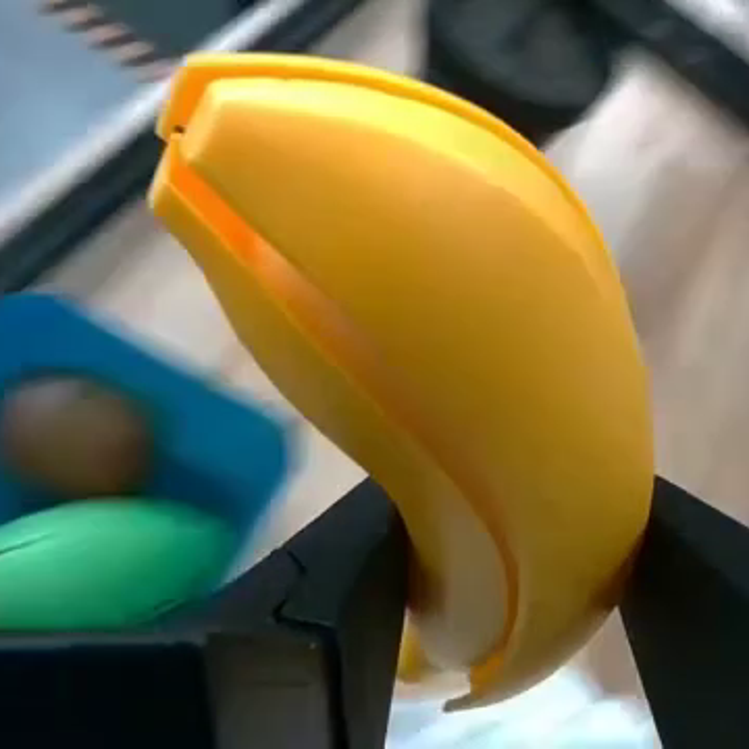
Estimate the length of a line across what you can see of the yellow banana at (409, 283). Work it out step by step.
Physical size: about 7.7 cm
Edge pixels: (289, 56), (594, 632)
Apparent size = sqrt((594 - 289)^2 + (632 - 56)^2) = 652 px
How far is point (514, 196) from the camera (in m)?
0.062
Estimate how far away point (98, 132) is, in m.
0.356
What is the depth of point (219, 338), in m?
0.340
